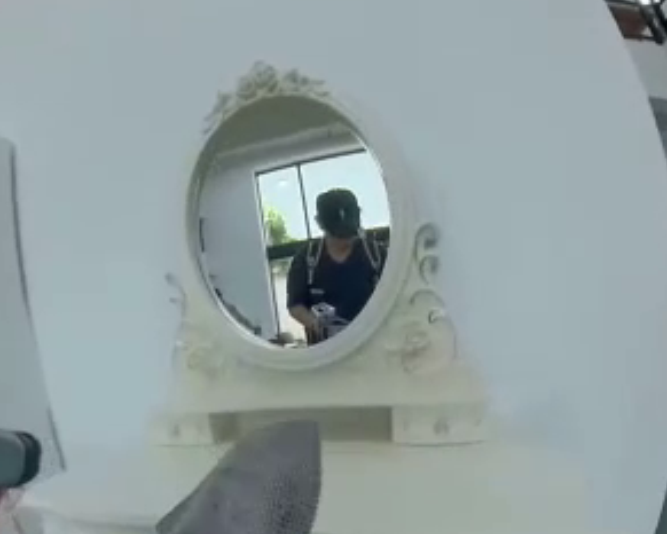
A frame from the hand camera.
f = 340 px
camera to the spot at (8,413) distance pls
In mm, please.
=> Approx. 733 millimetres.
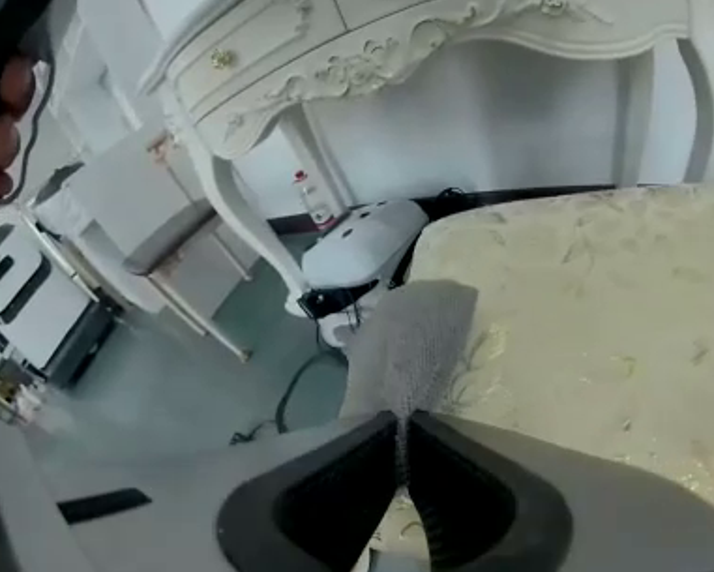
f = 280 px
camera to the spot at (435,205) distance pls
In mm, please.
=> Approx. 902 millimetres.
